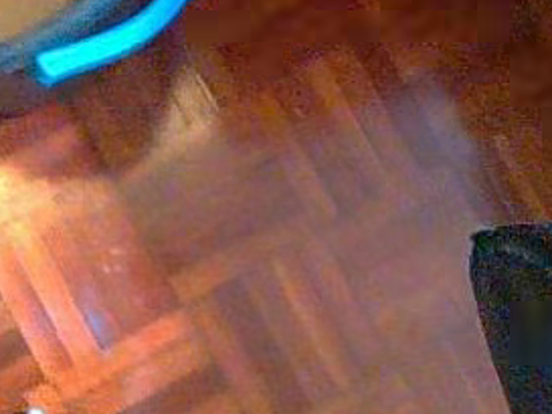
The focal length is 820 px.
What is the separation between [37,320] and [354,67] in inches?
13.15

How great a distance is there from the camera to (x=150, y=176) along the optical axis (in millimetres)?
658

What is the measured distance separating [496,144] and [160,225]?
289 mm

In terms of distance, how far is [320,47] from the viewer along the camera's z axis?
684 millimetres

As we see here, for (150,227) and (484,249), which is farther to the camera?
(150,227)

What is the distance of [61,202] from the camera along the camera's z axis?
0.647m

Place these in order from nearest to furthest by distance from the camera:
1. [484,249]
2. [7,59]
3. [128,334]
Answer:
[484,249]
[7,59]
[128,334]

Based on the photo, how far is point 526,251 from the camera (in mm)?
94

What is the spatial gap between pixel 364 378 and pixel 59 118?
328 mm

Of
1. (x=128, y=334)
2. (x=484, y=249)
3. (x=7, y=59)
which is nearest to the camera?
(x=484, y=249)

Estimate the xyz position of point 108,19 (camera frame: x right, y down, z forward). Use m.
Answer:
(-0.088, -0.098, 0.417)

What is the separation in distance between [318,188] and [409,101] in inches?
4.19

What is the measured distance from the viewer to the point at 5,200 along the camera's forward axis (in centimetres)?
64.1

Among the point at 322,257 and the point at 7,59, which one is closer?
the point at 7,59

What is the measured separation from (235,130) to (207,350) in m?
0.182

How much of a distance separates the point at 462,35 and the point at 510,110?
2.95 inches

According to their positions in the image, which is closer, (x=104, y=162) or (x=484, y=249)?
(x=484, y=249)

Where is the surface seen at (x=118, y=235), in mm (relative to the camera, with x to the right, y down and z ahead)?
(-129, 23, 653)

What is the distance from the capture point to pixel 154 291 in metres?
0.656

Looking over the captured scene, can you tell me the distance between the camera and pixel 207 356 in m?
0.659

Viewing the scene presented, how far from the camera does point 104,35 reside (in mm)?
412

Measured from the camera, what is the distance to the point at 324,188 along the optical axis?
0.680 metres

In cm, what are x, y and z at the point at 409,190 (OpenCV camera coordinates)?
(10.8, -1.3, 69.0)
